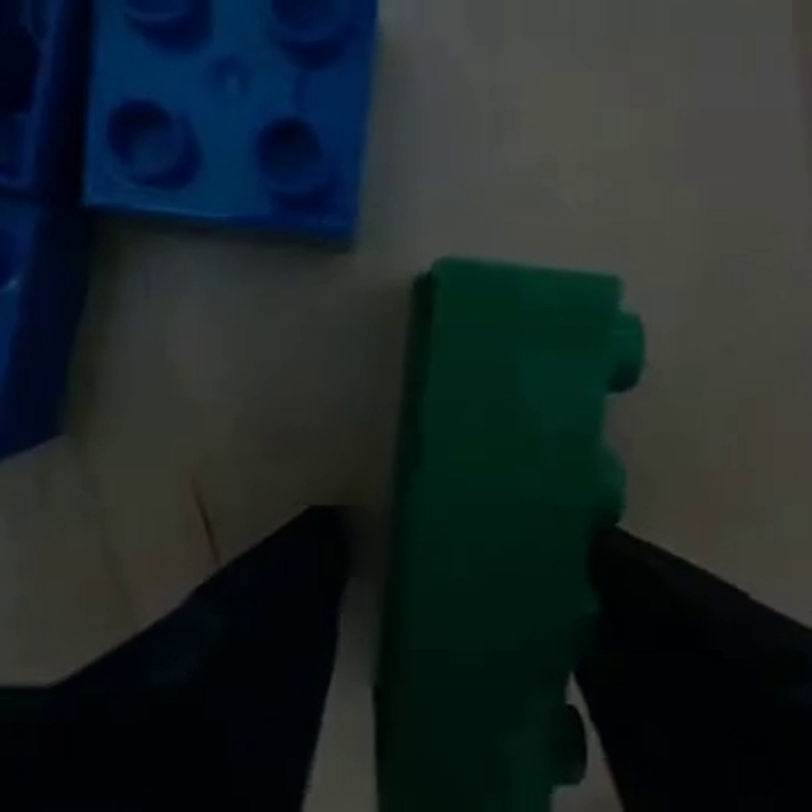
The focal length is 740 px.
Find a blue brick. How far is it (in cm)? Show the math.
Location: (228, 77)
Edge pixels: (91, 100), (365, 121)
Size in the image = sqrt((365 - 91)**2 + (121 - 100)**2) = 275 px
Actual size ~ 2.9 cm
Distance = focal length * actual size / size in the image = 740 * 2.9 / 275 = 7.8 cm
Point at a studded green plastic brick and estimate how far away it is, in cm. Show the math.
Location: (524, 346)
Edge pixels: (395, 532), (584, 550)
Size in the image = sqrt((584 - 395)**2 + (550 - 532)**2) = 190 px
Actual size ~ 1.9 cm
Distance = focal length * actual size / size in the image = 740 * 1.9 / 190 = 7.4 cm
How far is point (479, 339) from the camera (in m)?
0.071
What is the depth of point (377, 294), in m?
0.102
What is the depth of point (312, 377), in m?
0.103
